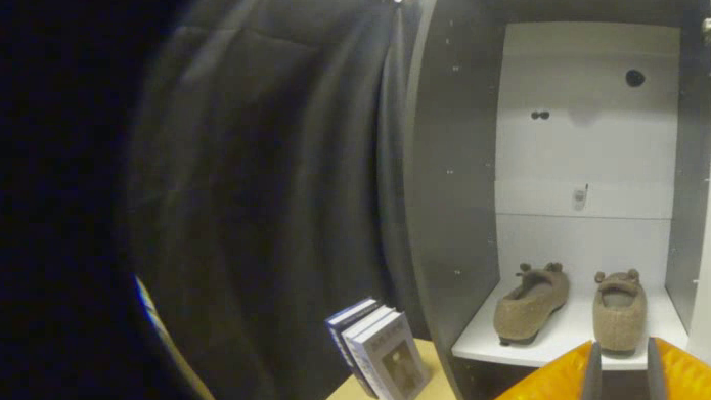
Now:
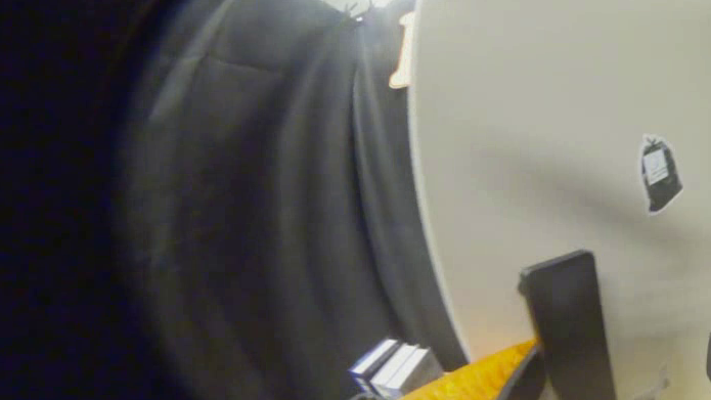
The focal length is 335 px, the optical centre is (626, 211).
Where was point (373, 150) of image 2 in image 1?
[394, 123]
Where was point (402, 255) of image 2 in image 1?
[404, 223]
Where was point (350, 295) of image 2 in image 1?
[348, 253]
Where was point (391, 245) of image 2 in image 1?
[396, 212]
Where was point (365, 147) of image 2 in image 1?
[387, 119]
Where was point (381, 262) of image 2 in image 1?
[384, 227]
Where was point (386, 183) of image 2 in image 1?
[401, 155]
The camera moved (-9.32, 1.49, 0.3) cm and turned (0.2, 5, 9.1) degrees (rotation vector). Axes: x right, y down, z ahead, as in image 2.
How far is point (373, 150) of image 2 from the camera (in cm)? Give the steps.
Match in image 1: (394, 123)
Lens distortion: too large to triangulate
Estimated depth ≈ 73.7 cm
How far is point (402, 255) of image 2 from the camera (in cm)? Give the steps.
Match in image 1: (404, 223)
Lens distortion: too large to triangulate
Estimated depth ≈ 79.6 cm
